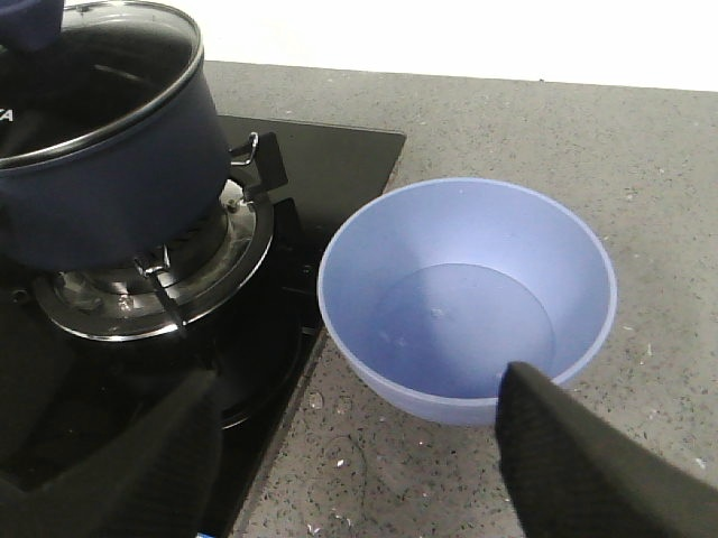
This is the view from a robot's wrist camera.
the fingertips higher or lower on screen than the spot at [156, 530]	higher
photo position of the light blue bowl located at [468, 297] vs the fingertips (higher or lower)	higher
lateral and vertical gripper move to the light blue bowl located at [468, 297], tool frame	right 69 mm, down 75 mm
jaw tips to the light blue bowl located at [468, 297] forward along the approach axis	216 mm
